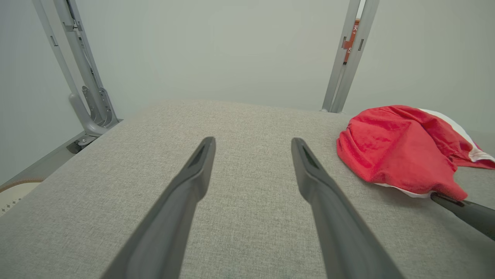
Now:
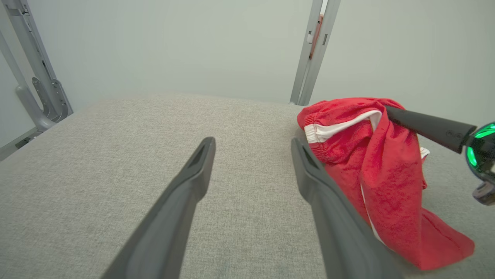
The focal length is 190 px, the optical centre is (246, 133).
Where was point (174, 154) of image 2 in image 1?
[220, 161]
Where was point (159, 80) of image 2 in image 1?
[194, 88]
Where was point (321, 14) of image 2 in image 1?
[358, 18]
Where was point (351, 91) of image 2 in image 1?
[389, 97]
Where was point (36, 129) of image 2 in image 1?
[84, 132]
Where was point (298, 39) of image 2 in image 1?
[333, 45]
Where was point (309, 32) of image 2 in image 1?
[344, 38]
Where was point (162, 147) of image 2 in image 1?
hidden
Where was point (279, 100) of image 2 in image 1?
[310, 107]
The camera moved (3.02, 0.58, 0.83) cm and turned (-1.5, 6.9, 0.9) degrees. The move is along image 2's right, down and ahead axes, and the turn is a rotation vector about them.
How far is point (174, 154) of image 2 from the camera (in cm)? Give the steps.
In image 1: (220, 161)
Lens distortion: small
With the camera's turn undone = (220, 161) rotated by (1.5, -6.9, -0.9) degrees = (197, 157)
Shift in x = 197 − 174 = 23 px
Pixels from centre = 197 − 246 = -49 px
Depth = (focal length × move right − pixels from centre × move ahead) / shift = (190 × 3.02 − (-49) × 0.83) / 23 = (573.8 − (-40.67)) / 23 = 614.47 / 23 = 26.7 cm
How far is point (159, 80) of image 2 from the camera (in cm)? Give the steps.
In image 1: (194, 88)
Lens distortion: small
With the camera's turn undone = (194, 88) rotated by (1.5, -6.9, -0.9) degrees = (167, 82)
Shift in x = 167 − 159 = 8 px, too small to triangulate
Depth by eye ≈ 75.4 cm
